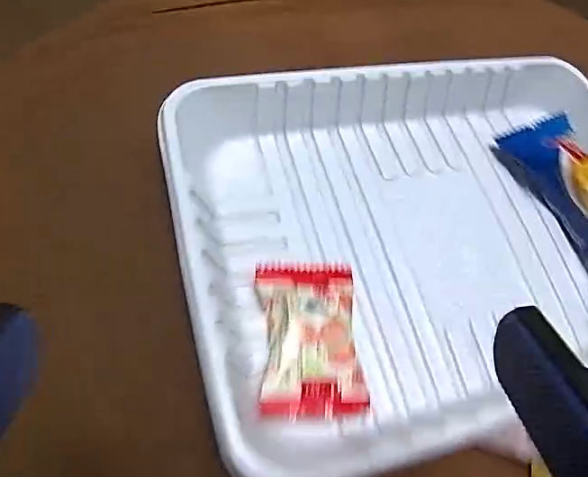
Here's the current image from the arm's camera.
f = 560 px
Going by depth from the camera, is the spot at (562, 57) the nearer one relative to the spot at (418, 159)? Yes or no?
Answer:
no
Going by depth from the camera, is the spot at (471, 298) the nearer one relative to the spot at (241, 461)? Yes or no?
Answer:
no
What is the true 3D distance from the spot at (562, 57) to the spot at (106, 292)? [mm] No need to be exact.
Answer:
407 millimeters
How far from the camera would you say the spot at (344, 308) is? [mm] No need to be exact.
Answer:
286 millimeters
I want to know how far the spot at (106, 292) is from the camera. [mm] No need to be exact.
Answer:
278 millimeters
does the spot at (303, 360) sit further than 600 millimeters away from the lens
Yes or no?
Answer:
no
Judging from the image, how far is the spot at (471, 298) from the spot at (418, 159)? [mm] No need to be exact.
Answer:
96 millimeters
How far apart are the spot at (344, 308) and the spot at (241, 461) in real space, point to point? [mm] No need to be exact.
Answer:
99 millimeters
